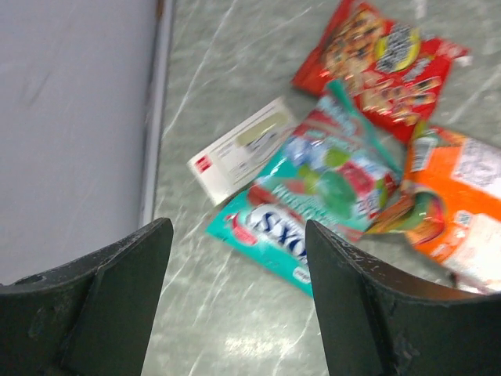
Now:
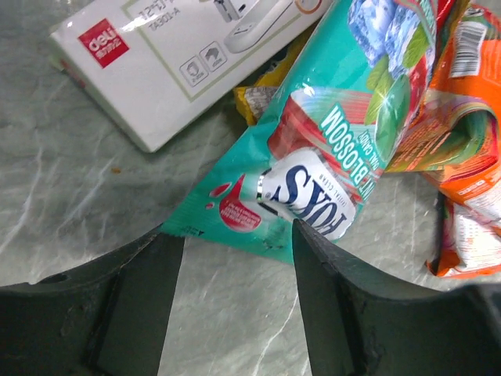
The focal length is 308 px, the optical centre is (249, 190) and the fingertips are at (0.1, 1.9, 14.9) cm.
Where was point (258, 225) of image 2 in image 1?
[256, 243]
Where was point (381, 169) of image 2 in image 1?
[348, 226]
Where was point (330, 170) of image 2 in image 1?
[293, 218]
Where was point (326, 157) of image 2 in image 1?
[288, 210]
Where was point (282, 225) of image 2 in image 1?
[270, 247]
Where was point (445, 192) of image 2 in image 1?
[422, 254]
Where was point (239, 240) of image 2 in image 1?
[247, 249]
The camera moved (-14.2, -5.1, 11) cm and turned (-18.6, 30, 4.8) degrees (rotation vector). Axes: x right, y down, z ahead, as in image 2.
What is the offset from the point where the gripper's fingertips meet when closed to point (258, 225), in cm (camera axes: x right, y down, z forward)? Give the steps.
In image 1: (256, 243)
Lens distortion: small
With the camera's turn undone = (256, 243) rotated by (18.6, -30, -4.8) degrees = (80, 147)
Disparity in x = 80 - 258 = -178 px
Pixels from centre = 80 - 249 = -169 px
Depth = (focal length * move right - pixels from centre * move ahead) / disparity = (308 * (-14.2) - (-169) * 11) / (-178) = (-4373.6 - (-1859)) / (-178) = -2514.6 / (-178) = 14.1 cm
Right of the camera = (x - centre x) * depth / focal length = (258 - 249) * 14.1 / 308 = 0.4 cm
Down from the camera = (y - centre y) * depth / focal length = (225 - 190) * 14.1 / 308 = 1.6 cm
From the fingertips = (right, down, depth) - fingertips = (0.4, 1.6, 14.1) - (0.1, 1.9, 14.9) = (0.3, -0.3, -0.8) cm
Is that point where the fingertips would close? yes
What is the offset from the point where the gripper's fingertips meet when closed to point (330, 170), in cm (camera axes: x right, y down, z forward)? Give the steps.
In image 1: (293, 218)
Lens distortion: small
With the camera's turn undone = (293, 218) rotated by (18.6, -30, -4.8) degrees = (121, 116)
Disparity in x = 121 - 330 = -209 px
Pixels from centre = 121 - 249 = -128 px
Depth = (focal length * move right - pixels from centre * move ahead) / disparity = (308 * (-14.2) - (-128) * 11) / (-209) = (-4373.6 - (-1408)) / (-209) = -2965.6 / (-209) = 14.2 cm
Right of the camera = (x - centre x) * depth / focal length = (330 - 249) * 14.2 / 308 = 3.7 cm
Down from the camera = (y - centre y) * depth / focal length = (170 - 190) * 14.2 / 308 = -0.9 cm
From the fingertips = (right, down, depth) - fingertips = (3.7, -0.9, 14.2) - (0.1, 1.9, 14.9) = (3.6, -2.8, -0.7) cm
Is that point where the fingertips would close? no
